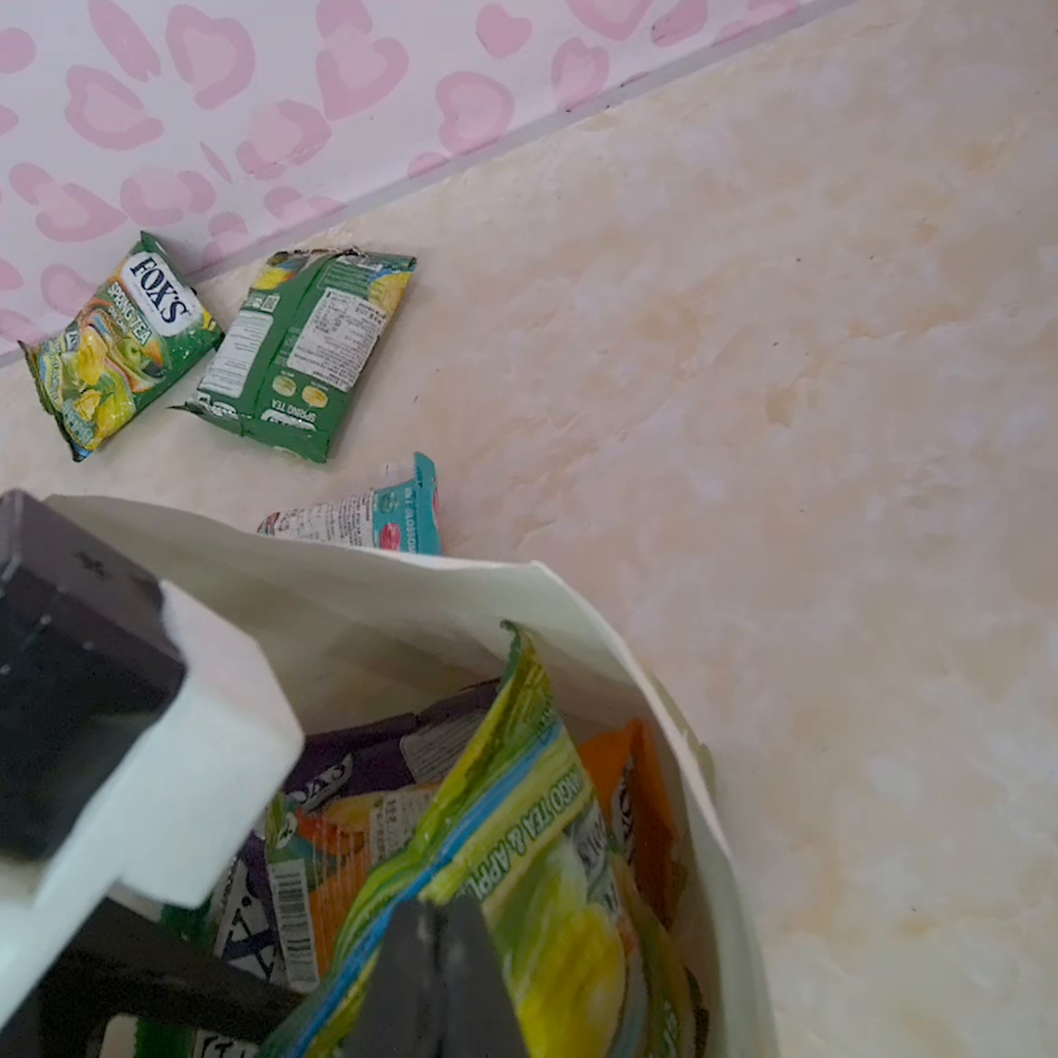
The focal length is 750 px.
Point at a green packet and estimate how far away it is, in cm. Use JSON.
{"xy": [276, 389], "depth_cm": 49.0}
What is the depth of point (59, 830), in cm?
8.5
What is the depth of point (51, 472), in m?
0.597
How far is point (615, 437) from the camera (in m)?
0.409
